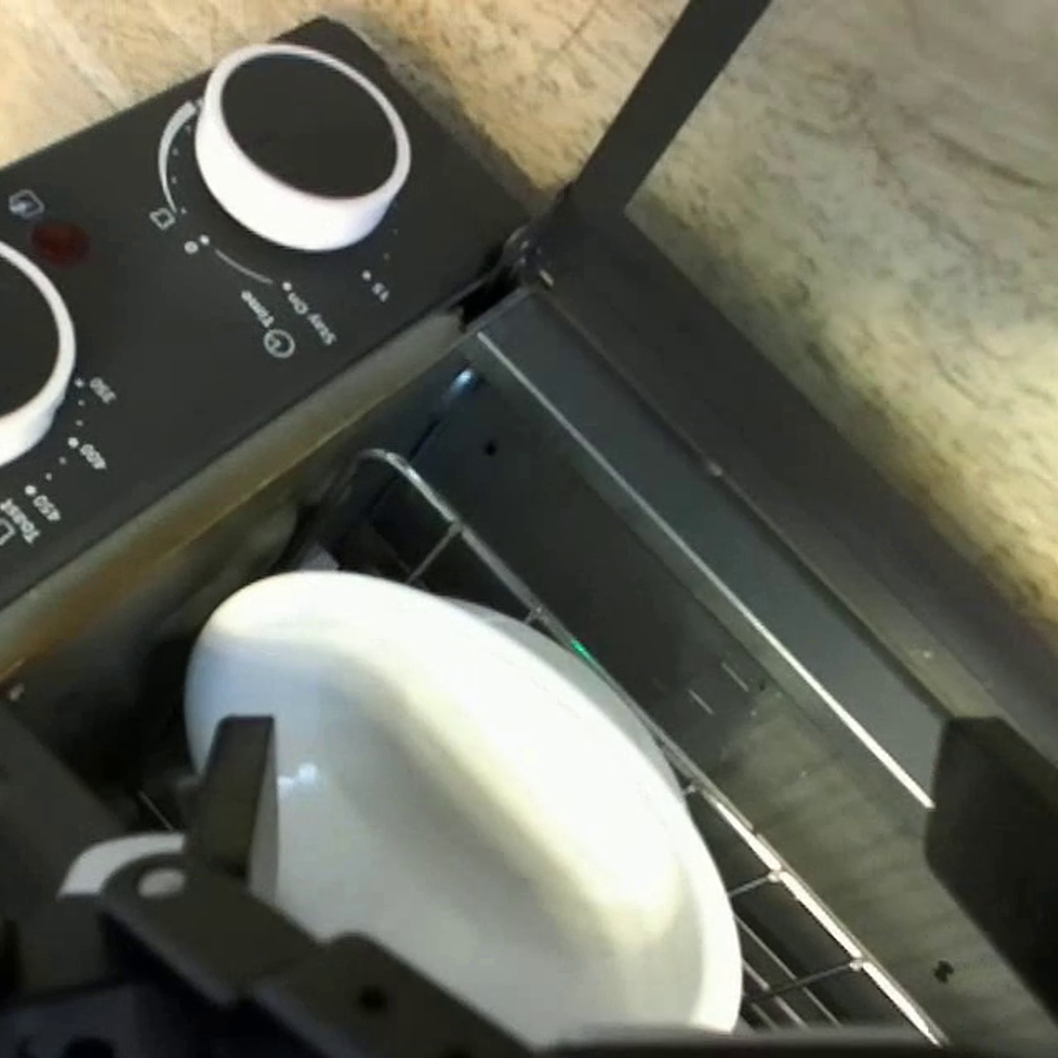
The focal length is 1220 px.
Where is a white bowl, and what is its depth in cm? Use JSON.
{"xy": [473, 817], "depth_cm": 29.5}
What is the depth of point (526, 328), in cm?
27.8
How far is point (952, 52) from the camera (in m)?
0.229
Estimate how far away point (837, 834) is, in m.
0.306
